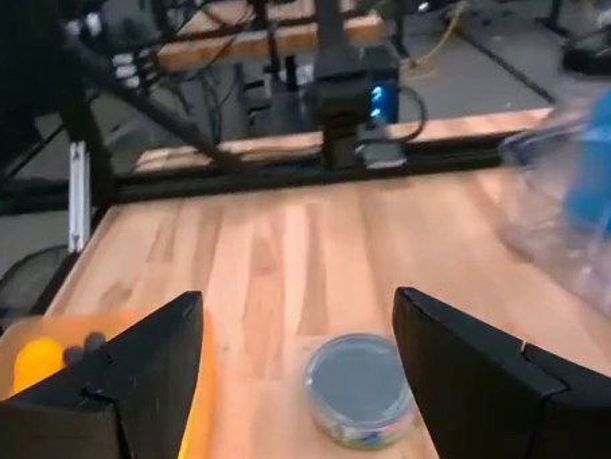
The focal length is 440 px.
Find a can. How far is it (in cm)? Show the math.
Location: (360, 388)
Opposite edges: (339, 337), (377, 449)
Size in the image = √((377 − 339)² + (449 − 337)²) = 118 px
Real size ≈ 8.8 cm
Depth = focal length × real size ÷ size in the image = 440 × 8.8 ÷ 118 = 32.8 cm
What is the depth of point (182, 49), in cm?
155.3
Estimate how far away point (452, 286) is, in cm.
44.5
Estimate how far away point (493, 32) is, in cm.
404.2
